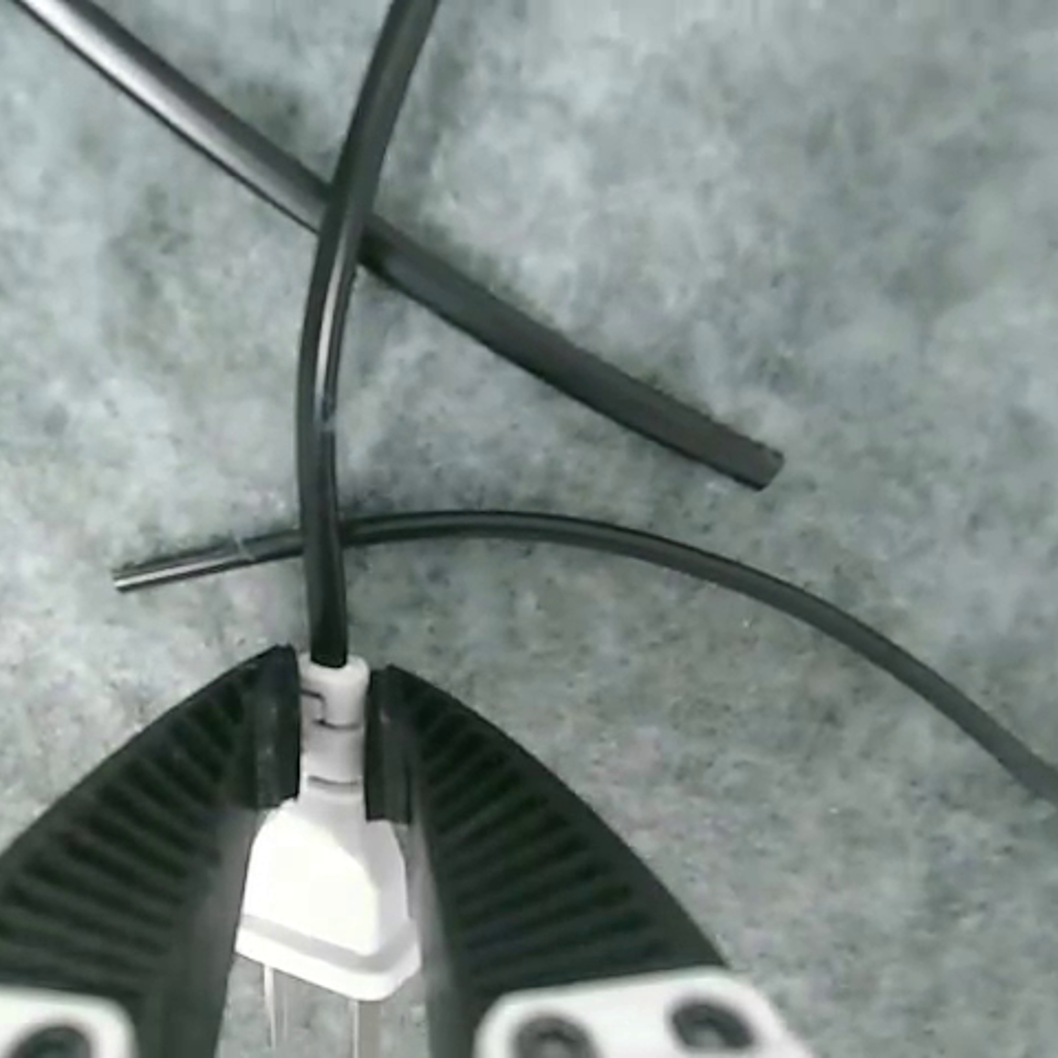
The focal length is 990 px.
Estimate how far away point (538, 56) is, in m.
0.106
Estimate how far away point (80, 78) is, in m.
0.105
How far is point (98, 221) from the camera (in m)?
0.110
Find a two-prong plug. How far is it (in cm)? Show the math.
Location: (331, 884)
Opposite edges: (328, 668), (328, 990)
Size in the image = 990 - 668 = 322 px
Physical size: about 4.3 cm
Depth = focal length * physical size / size in the image = 990 * 4.3 / 322 = 13.2 cm
